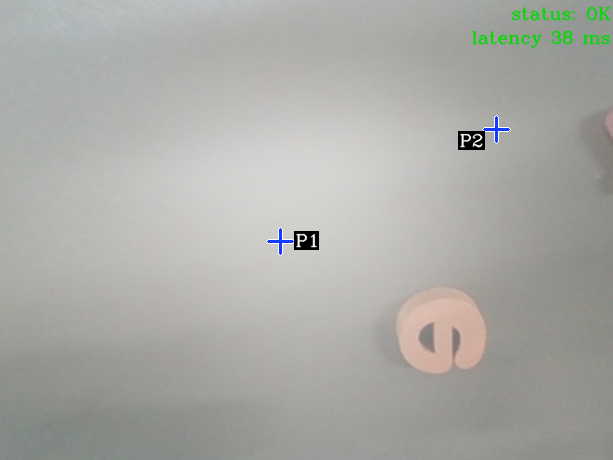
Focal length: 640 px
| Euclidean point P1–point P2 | 6.6 cm. |
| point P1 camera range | 18.2 cm. |
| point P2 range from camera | 17.2 cm. |
